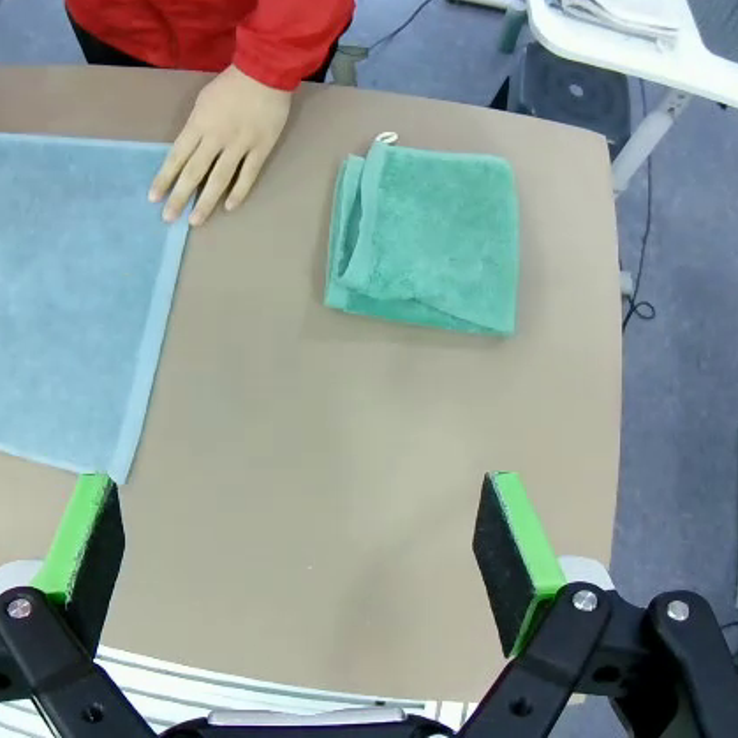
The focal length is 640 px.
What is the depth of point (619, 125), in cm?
118.1
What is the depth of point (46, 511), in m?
0.53
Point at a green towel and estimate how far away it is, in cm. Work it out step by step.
Location: (423, 240)
Edge pixels: (332, 227), (516, 248)
Size in pixels = √((516 − 332)² + (248 − 227)²) = 185 px
True size ≈ 17.6 cm
Distance from the camera = focal length × true size / size in pixels = 640 × 17.6 / 185 = 60.9 cm
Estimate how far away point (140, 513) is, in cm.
53.1
